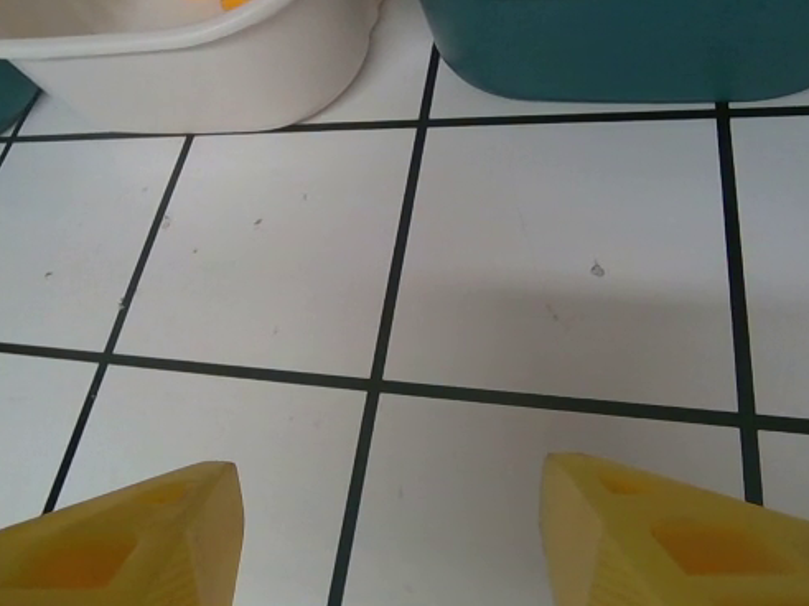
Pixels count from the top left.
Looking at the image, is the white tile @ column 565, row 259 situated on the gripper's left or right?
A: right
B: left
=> A: right
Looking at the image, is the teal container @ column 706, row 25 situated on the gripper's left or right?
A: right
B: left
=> A: right
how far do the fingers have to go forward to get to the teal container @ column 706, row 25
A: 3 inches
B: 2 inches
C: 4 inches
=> C: 4 inches
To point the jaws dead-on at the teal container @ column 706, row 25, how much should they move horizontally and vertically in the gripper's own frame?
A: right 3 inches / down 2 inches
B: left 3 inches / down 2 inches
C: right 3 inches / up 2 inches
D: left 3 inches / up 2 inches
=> C: right 3 inches / up 2 inches
